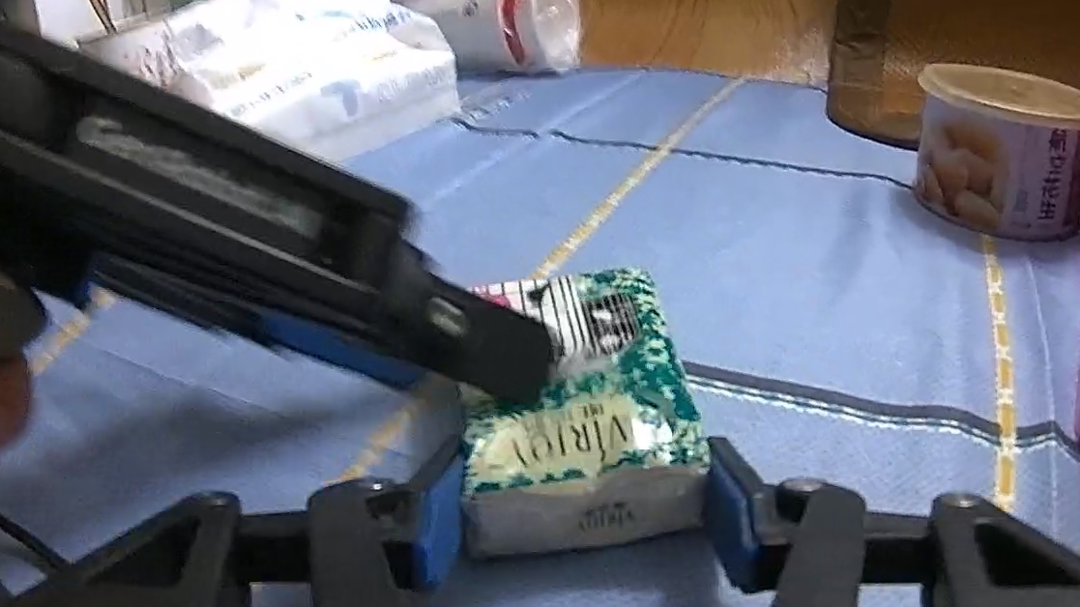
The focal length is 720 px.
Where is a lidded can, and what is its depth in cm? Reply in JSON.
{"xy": [1003, 164], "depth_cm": 24.6}
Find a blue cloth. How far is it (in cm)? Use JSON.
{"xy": [796, 261], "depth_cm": 25.0}
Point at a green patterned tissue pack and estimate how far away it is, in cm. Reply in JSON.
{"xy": [602, 394], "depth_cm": 14.0}
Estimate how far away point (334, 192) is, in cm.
9.5
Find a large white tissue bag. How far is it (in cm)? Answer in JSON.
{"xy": [311, 68], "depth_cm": 33.8}
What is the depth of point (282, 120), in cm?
32.3
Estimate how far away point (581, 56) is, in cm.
55.9
